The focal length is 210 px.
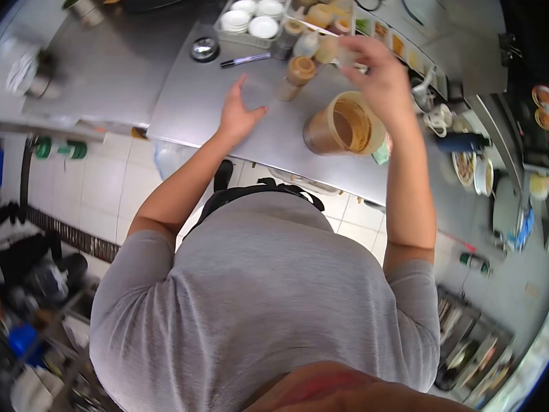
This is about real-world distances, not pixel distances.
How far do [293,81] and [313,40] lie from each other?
131mm

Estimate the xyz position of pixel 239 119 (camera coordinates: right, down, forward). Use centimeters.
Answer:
(-6.2, -15.7, 35.5)

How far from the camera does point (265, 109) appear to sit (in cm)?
39.3

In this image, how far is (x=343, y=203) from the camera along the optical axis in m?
1.549

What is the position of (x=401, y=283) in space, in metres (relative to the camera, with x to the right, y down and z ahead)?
(0.180, 0.107, 0.241)

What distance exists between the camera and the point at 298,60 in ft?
1.087

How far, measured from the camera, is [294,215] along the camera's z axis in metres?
0.339

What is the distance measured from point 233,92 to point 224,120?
0.198 feet

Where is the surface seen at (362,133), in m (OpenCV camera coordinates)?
(0.211, -0.173, 0.453)

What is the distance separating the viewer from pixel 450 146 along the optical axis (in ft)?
1.991

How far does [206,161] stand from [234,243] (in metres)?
0.209

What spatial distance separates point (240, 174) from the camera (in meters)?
1.351

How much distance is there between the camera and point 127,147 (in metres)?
1.152

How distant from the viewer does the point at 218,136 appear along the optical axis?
362 millimetres

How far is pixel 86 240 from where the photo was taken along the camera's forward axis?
1.175 meters
